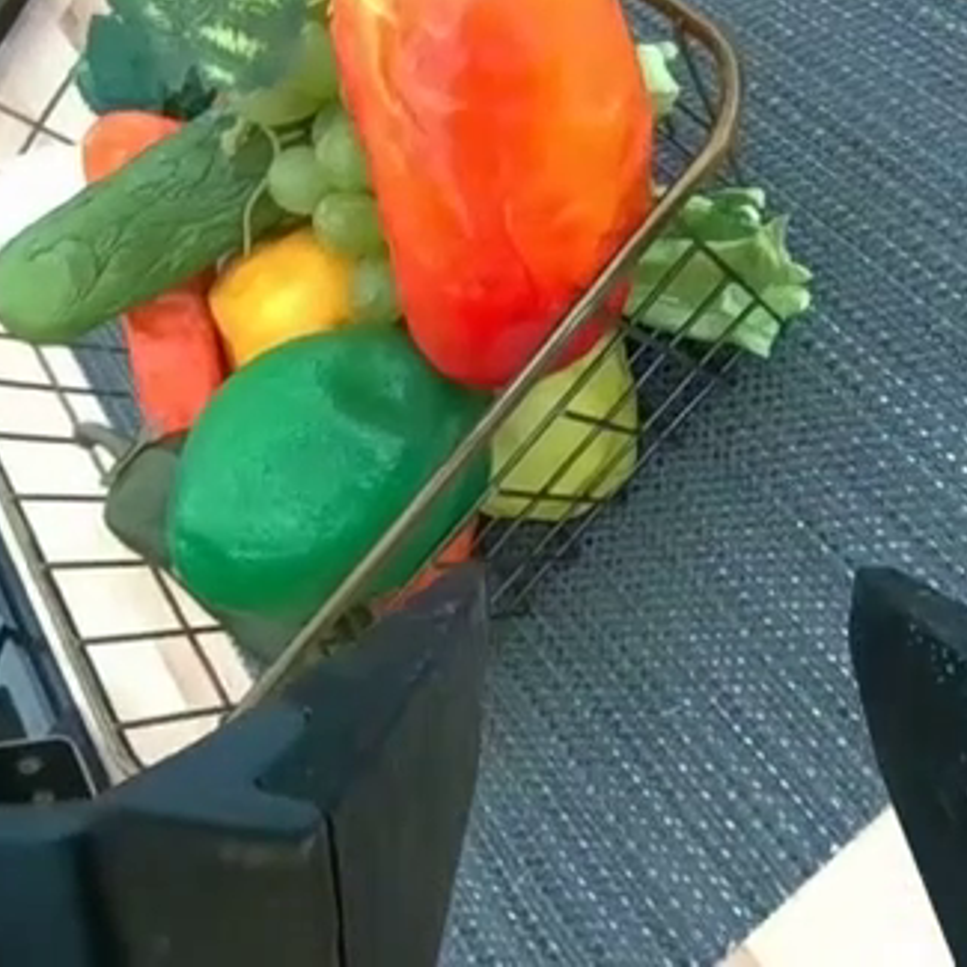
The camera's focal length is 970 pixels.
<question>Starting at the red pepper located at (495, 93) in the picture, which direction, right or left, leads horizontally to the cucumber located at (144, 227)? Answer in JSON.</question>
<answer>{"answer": "left"}</answer>
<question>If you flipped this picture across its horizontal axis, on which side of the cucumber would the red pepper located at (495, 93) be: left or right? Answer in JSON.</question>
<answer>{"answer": "right"}</answer>
